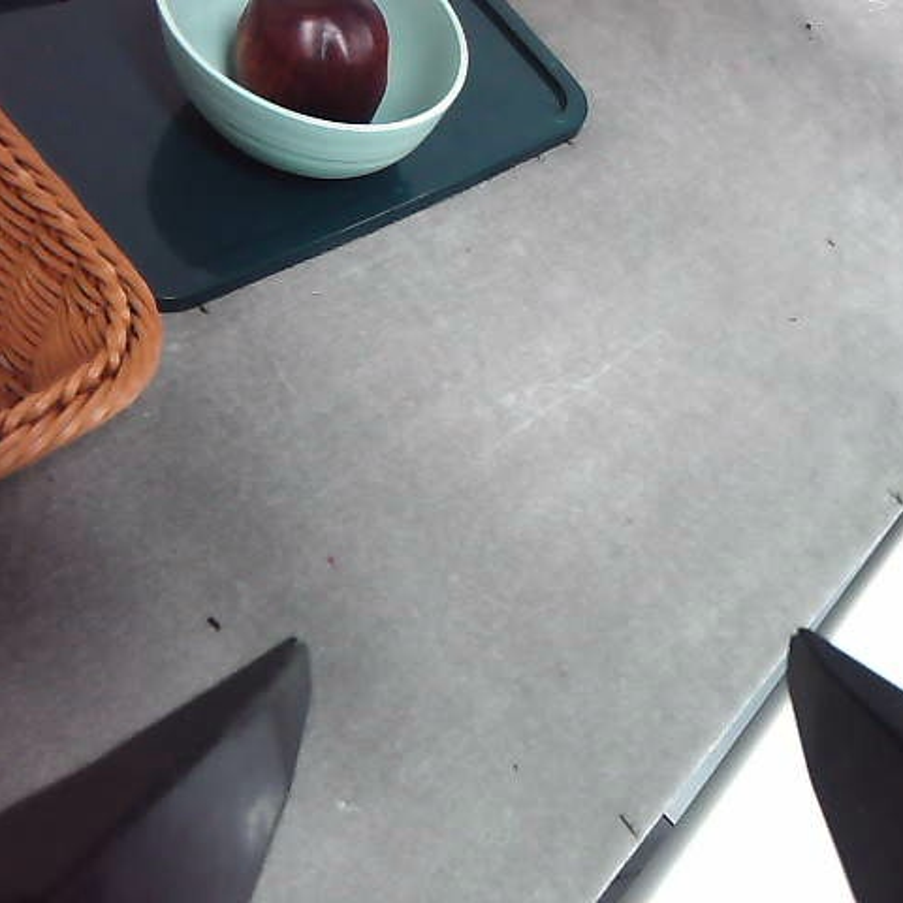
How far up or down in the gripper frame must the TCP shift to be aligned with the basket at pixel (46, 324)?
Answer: Up by 0.015 m.
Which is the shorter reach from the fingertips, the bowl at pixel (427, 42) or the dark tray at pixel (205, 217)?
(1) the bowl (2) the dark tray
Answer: 2
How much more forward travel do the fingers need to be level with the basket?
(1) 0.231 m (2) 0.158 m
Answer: 2
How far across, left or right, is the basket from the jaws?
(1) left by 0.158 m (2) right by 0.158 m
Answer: 1
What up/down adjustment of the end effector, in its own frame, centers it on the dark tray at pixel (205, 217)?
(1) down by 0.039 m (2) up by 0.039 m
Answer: 2
